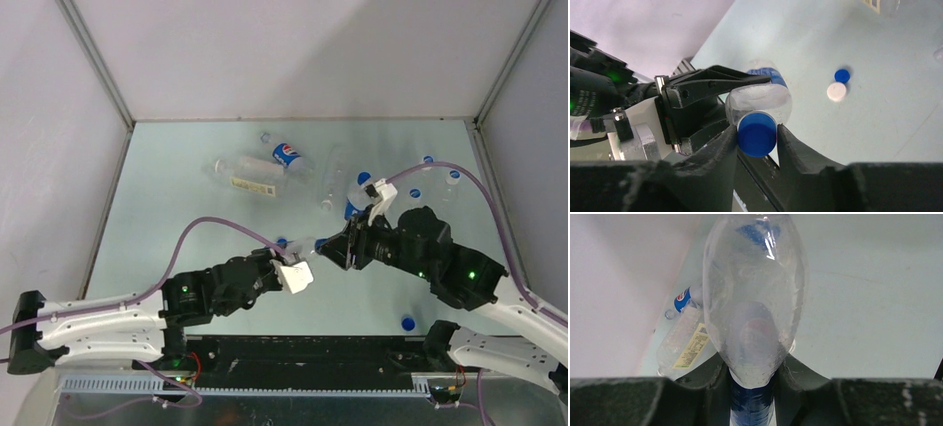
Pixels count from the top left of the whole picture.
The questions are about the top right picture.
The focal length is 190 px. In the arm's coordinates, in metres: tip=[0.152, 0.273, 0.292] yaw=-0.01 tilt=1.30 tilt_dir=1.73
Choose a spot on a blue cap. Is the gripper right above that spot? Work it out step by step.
Blue cap: at (757, 133)
Spot straight below the gripper: (757, 128)
Error right in the picture ≈ 0.007 m
Error up in the picture ≈ -0.007 m
Picture right, in the arm's axes = (cos(yaw), sin(yaw)) = (cos(-0.01), sin(-0.01)) = (1.000, -0.010)
Picture up, in the arm's axes = (-sin(yaw), cos(yaw)) = (0.010, 1.000)
Move = error right × picture right + error up × picture up = 0.007 × (1.000, -0.010) + (-0.007) × (0.010, 1.000) = (0.007, -0.007) m
New position = tip + move = (0.152, 0.273) + (0.007, -0.007) = (0.159, 0.266) m
Length of the move = √(0.007² + (-0.007)²) = 0.010 m
Lined up (within 0.02 m)? 0.010 < 0.02, so yes
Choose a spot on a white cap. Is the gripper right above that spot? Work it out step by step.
White cap: at (836, 92)
Spot straight below the gripper: (757, 128)
Error right in the picture ≈ 0.027 m
Error up in the picture ≈ 0.134 m
Picture right, in the arm's axes = (cos(yaw), sin(yaw)) = (cos(-0.01), sin(-0.01)) = (1.000, -0.010)
Picture up, in the arm's axes = (-sin(yaw), cos(yaw)) = (0.010, 1.000)
Move = error right × picture right + error up × picture up = 0.027 × (1.000, -0.010) + 0.134 × (0.010, 1.000) = (0.028, 0.134) m
New position = tip + move = (0.152, 0.273) + (0.028, 0.134) = (0.180, 0.407) m
Length of the move = √(0.028² + 0.134²) = 0.137 m
Lined up (within 0.02 m)? 0.137 ≥ 0.02, so no
